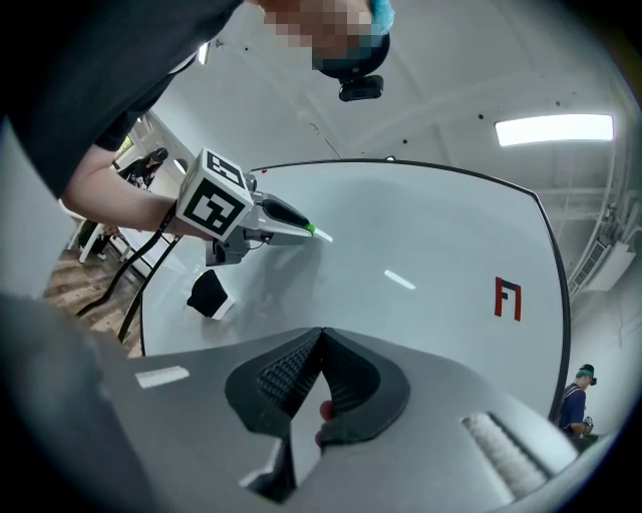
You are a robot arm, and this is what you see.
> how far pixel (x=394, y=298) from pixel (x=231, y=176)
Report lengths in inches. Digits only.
9.9
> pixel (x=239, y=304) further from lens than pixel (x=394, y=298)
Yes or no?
Yes
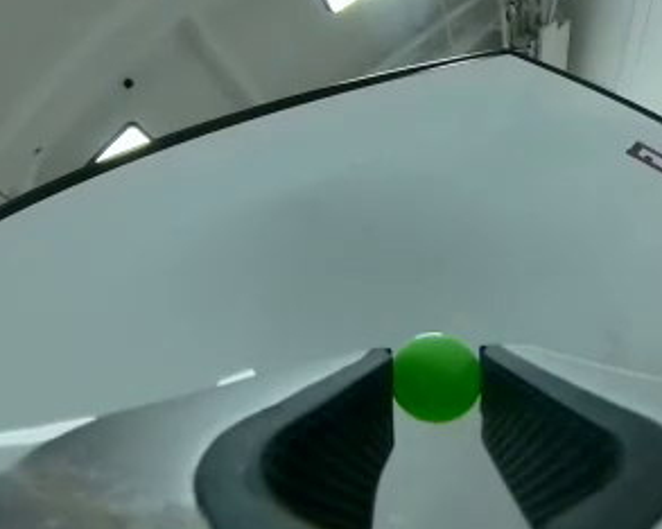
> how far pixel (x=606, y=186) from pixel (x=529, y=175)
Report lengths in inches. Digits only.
3.1
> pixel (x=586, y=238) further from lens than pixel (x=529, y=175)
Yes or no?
No
